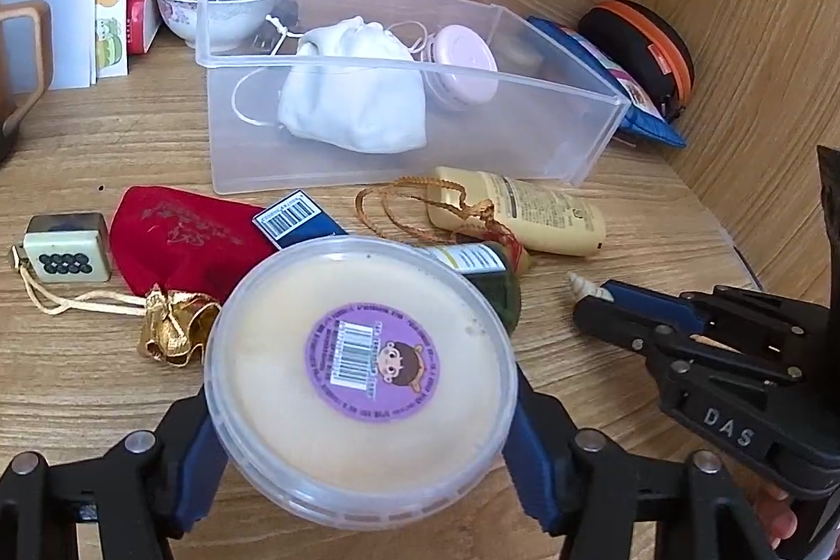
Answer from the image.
Edge to edge, the purple sticker seen at [372, 363] spans 2.8 centimeters.
The purple sticker seen at [372, 363] sits 8.5 centimeters from the camera.
Looking through the camera, the white drawstring pouch seen at [353, 107] is about 18.1 centimeters away.
